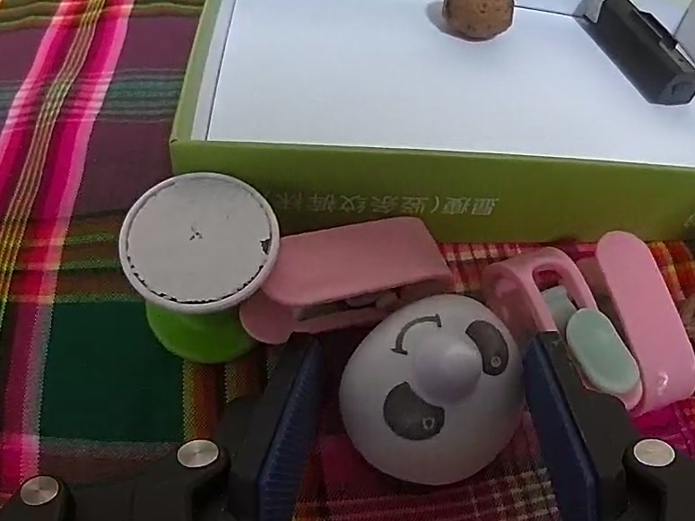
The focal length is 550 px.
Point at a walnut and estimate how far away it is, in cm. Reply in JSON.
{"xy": [476, 7], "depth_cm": 21.0}
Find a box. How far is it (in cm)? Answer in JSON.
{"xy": [332, 91], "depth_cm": 18.6}
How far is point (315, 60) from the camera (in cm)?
19.6
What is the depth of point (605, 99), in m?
0.222
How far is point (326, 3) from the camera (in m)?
0.223
